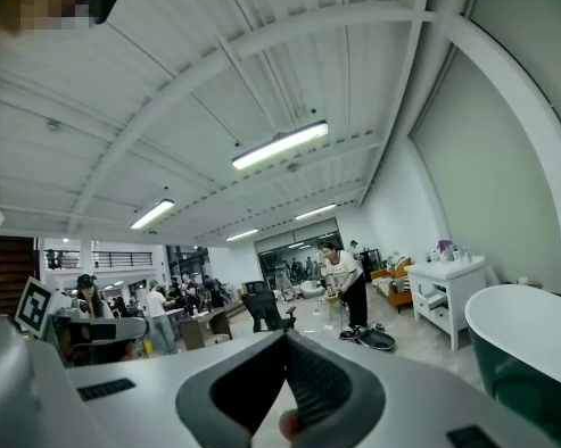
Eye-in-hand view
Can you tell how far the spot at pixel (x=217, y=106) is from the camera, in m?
Around 1.536 m.
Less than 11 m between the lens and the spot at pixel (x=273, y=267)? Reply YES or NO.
YES
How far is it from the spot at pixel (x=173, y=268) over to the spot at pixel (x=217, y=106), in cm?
Around 471.7 cm.
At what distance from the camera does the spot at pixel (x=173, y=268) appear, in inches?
Somewhere near 181.6 in.
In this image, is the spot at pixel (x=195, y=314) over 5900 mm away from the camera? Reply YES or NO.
NO
